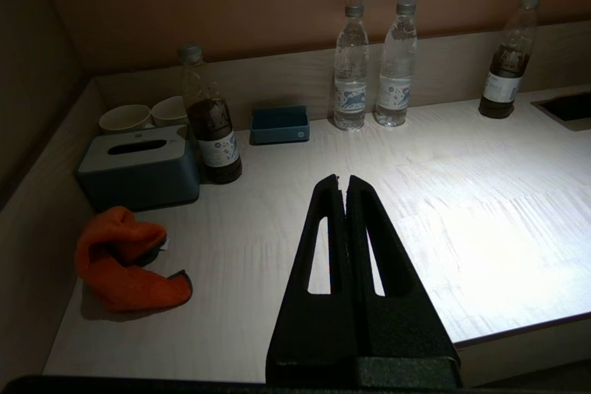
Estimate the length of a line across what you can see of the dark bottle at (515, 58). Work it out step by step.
Actual size ≈ 6.3 cm
Edge pixels: (495, 52), (527, 62)
Size in the image = √((527 - 495)² + (62 - 52)²) = 34 px
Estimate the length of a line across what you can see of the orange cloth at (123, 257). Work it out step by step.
Actual size ≈ 13.7 cm
Edge pixels: (102, 213), (149, 309)
Size in the image = √((149 - 102)² + (309 - 213)²) = 107 px
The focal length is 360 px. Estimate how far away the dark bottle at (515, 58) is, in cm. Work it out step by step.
Depth = focal length · actual size / size in the image = 360 · 6.3 / 34 = 66.7 cm
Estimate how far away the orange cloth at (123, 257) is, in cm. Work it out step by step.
Depth = focal length · actual size / size in the image = 360 · 13.7 / 107 = 46.1 cm
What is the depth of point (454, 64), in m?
0.753
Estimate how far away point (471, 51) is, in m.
0.739
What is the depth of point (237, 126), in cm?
75.2
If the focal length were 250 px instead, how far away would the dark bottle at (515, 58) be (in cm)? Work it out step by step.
Depth = focal length · actual size / size in the image = 250 · 6.3 / 34 = 46.3 cm
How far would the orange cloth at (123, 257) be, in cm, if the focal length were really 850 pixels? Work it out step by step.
Depth = focal length · actual size / size in the image = 850 · 13.7 / 107 = 108.8 cm
